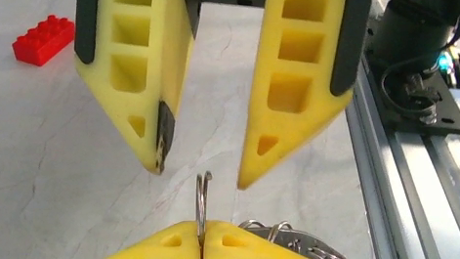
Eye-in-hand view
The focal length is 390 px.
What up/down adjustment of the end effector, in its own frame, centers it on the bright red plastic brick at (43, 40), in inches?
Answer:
It's 1.7 in down in the gripper's frame.
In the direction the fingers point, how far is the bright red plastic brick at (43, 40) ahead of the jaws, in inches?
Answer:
12.0 in from the fingertips.
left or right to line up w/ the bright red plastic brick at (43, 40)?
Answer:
Left, I think.
